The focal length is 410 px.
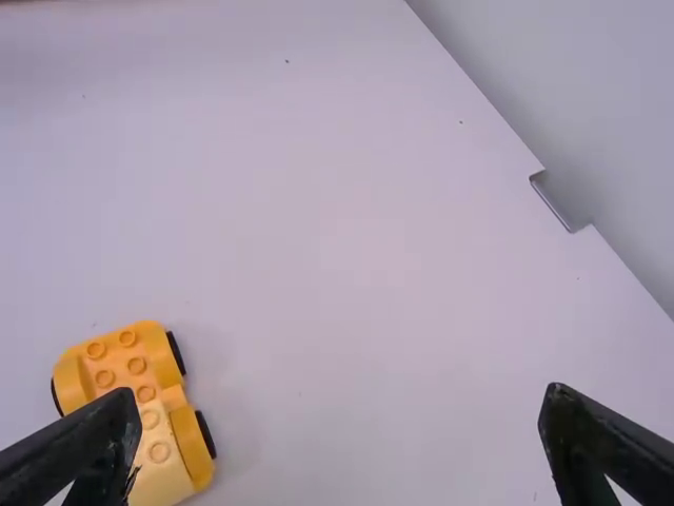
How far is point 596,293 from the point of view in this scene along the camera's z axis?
34.4 cm

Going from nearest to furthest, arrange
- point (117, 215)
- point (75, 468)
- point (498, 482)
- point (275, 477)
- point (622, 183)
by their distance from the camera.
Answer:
1. point (75, 468)
2. point (275, 477)
3. point (498, 482)
4. point (117, 215)
5. point (622, 183)

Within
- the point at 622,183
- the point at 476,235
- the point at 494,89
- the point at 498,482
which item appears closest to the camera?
the point at 498,482

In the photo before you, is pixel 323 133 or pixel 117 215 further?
pixel 323 133

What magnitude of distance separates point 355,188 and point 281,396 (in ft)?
0.560

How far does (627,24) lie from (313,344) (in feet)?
1.136

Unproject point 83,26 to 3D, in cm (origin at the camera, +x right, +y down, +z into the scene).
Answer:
(-21.5, -19.5, 34.5)

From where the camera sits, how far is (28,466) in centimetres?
6.3

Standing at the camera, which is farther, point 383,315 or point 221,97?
point 221,97

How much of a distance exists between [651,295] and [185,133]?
41.7 centimetres

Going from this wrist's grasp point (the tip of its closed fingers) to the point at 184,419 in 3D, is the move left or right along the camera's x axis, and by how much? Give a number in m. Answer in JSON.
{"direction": "left", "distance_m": 0.078}

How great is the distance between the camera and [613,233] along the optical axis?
391 millimetres

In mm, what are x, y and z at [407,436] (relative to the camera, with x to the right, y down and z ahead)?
(43, 111, 256)

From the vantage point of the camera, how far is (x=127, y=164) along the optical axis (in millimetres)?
297

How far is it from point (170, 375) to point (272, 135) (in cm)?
20.5

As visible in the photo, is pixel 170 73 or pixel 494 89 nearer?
pixel 170 73

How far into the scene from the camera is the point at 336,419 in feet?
0.825

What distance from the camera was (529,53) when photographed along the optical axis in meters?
0.397

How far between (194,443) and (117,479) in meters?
0.125

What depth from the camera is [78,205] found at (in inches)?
10.82

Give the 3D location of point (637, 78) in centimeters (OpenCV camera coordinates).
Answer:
(24.1, -14.4, 32.9)

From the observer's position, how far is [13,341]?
0.757ft

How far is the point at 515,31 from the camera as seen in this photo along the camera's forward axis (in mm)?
401

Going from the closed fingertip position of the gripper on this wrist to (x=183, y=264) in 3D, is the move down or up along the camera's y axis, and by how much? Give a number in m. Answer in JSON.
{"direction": "up", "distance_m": 0.031}

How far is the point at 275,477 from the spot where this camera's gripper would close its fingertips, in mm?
165

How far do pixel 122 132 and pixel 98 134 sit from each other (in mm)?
17

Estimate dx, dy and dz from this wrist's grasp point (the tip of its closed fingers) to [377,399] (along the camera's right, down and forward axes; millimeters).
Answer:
(24, 55, 168)
